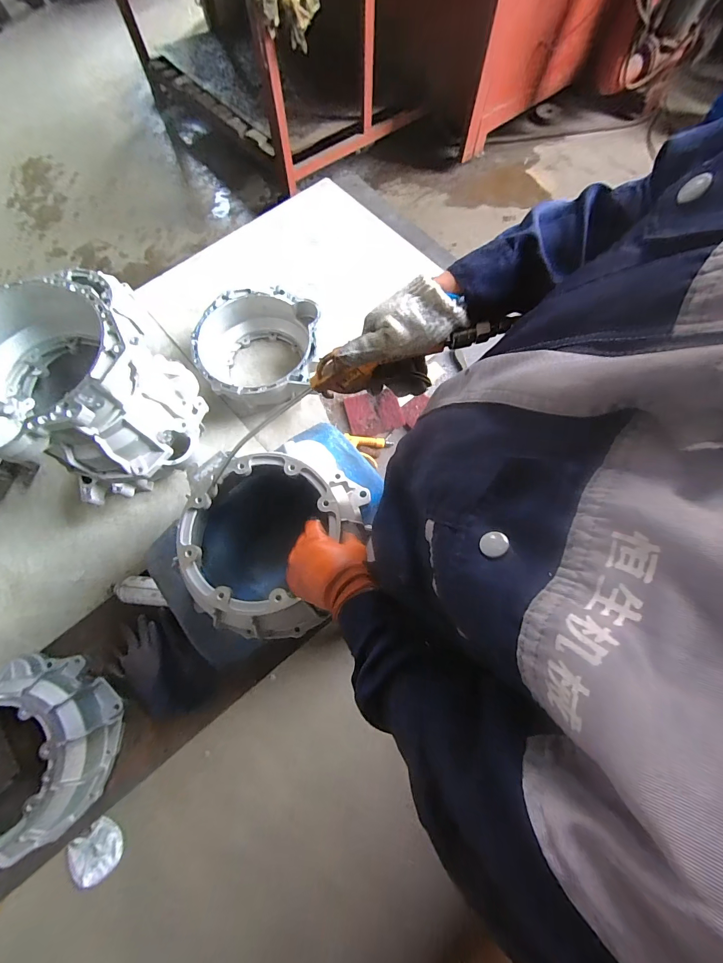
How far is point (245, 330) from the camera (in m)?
0.944
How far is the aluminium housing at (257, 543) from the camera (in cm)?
58.7
